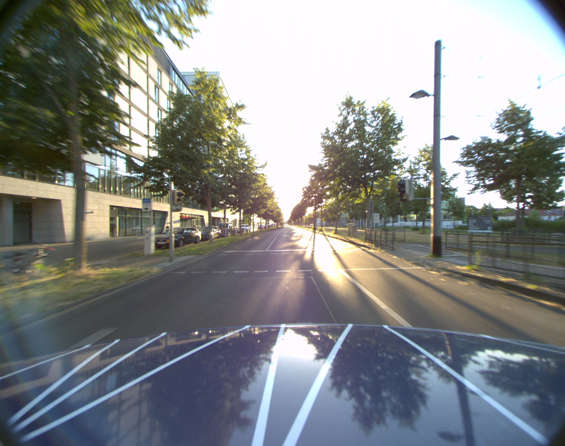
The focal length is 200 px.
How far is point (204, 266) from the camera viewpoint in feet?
27.0

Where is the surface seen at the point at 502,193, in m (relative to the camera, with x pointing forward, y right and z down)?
(25.44, 28.06, -4.11)

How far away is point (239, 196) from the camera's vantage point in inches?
867

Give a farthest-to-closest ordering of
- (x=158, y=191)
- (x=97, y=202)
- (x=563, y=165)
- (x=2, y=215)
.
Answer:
(x=97, y=202)
(x=2, y=215)
(x=563, y=165)
(x=158, y=191)

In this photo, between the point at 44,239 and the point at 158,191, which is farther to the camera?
the point at 44,239

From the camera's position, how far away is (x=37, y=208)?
54.5 ft

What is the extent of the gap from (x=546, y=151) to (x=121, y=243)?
106 feet

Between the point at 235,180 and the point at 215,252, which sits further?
the point at 235,180

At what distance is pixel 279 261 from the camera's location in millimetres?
9206

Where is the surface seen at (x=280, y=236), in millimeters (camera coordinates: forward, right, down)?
(24989, -412, 1420)

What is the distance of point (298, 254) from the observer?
36.0 ft

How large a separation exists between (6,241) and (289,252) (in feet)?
65.2

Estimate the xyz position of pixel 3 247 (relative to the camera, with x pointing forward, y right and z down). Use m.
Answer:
(13.85, -19.56, 1.52)

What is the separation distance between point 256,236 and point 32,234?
19.9 meters

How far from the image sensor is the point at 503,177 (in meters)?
14.9

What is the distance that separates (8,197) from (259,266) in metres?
19.7

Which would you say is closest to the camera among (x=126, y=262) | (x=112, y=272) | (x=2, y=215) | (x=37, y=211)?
(x=112, y=272)

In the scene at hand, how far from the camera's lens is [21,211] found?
1674 cm

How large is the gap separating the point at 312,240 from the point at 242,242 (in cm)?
666

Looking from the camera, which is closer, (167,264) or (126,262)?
(167,264)

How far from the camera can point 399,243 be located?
13.8 metres

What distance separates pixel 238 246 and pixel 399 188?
11809 mm

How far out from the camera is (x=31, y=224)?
16424 mm
